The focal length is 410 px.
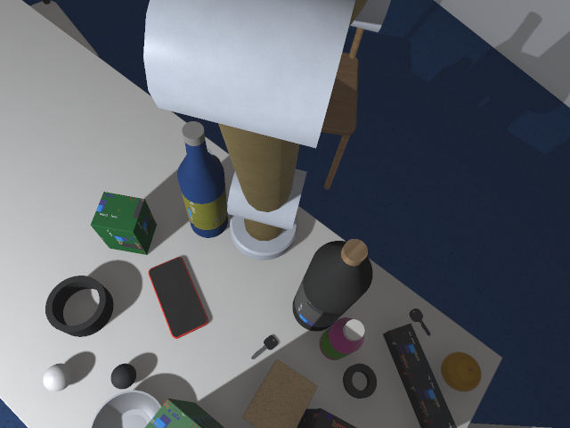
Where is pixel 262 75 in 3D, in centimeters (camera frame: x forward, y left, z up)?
(23.4, 1.3, 7.9)

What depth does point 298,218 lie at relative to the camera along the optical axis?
85.5 cm

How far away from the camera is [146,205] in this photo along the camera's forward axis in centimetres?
73.4

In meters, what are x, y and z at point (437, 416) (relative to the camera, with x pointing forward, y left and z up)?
(0.678, -0.254, -0.337)

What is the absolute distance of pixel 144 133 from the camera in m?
0.912

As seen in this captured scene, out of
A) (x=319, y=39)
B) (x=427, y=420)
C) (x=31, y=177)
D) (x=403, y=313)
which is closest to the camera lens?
(x=319, y=39)

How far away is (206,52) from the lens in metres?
0.233

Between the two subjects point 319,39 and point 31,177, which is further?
point 31,177

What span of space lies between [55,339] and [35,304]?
0.077 meters

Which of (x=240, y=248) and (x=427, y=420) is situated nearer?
(x=427, y=420)

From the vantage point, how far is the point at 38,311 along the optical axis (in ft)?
2.390

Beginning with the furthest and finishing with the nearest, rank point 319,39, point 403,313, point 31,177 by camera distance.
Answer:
point 31,177
point 403,313
point 319,39

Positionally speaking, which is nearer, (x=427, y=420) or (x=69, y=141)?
(x=427, y=420)

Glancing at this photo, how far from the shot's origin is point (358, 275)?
525mm

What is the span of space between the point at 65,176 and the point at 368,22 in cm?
68.0

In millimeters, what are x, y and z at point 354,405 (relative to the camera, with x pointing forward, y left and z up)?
(710, -120, -332)

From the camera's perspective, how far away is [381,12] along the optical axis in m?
0.464

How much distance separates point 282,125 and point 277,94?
22 mm

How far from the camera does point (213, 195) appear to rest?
2.201 feet

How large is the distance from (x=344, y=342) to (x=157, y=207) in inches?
18.17

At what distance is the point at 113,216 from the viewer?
27.55 inches

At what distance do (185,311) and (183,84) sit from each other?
57.2 cm

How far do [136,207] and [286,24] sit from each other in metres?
0.557
